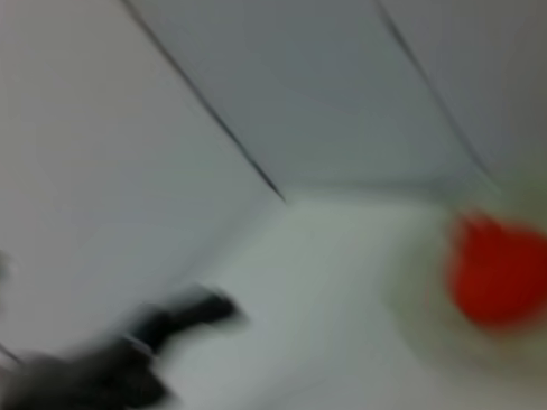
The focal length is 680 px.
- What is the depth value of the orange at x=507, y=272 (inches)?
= 18.1
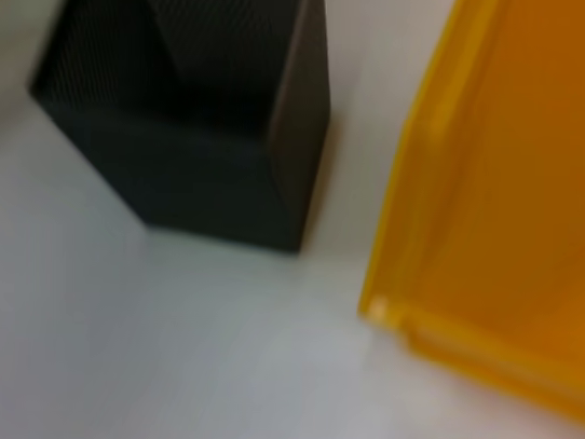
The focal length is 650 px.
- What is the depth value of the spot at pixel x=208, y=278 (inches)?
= 10.8
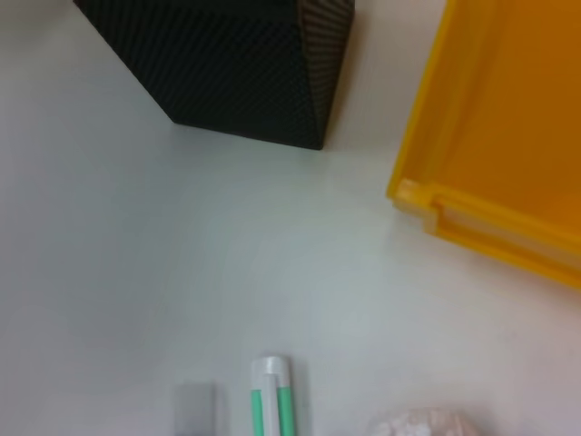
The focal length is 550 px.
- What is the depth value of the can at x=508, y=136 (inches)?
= 9.0
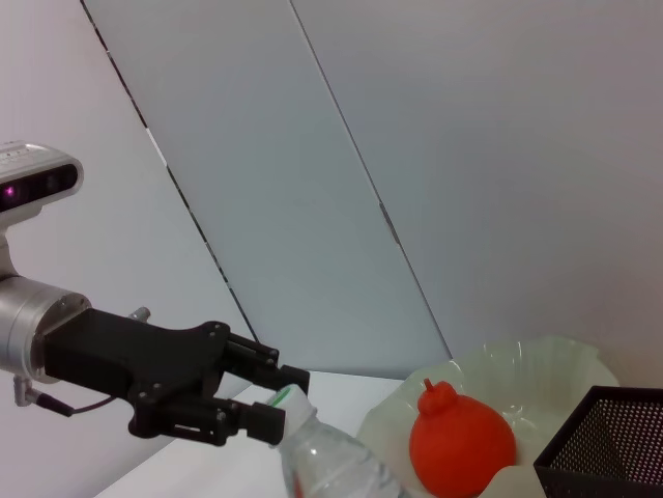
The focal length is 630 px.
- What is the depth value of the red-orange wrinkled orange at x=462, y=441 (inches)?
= 18.7
